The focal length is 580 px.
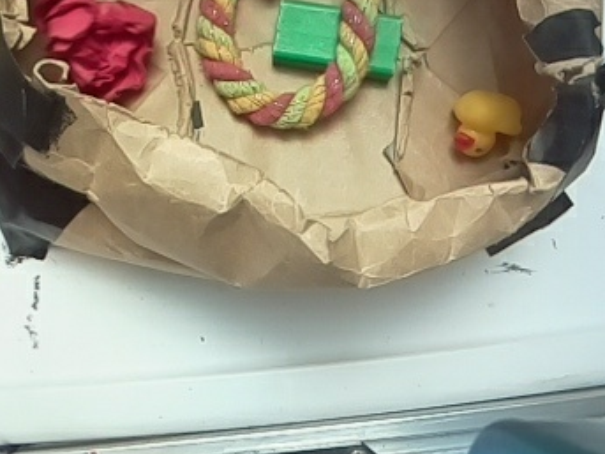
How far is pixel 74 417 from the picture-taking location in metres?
0.264

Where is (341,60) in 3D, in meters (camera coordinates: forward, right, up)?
(0.275, 0.018, 0.076)

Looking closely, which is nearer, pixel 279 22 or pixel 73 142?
pixel 73 142

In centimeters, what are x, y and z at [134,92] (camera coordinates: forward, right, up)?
(28.6, -8.2, 6.7)

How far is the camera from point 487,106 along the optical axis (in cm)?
28.2

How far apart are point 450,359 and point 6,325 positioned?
0.713 feet

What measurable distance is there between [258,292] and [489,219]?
127 mm

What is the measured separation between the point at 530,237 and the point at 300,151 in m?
0.119

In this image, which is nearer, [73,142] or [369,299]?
[73,142]

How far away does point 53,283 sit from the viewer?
0.273m

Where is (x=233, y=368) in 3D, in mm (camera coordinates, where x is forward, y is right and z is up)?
(275, -32, -67)

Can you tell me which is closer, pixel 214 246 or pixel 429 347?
pixel 214 246

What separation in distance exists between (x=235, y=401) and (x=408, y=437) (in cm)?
8.4

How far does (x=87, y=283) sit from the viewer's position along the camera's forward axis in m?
0.274

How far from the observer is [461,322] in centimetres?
28.7

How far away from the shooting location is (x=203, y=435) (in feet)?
0.888

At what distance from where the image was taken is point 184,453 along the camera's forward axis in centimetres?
26.7

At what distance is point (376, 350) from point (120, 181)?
158 millimetres

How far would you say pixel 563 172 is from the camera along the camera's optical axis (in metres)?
0.188

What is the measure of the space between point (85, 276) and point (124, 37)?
0.117m

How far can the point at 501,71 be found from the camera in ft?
0.983
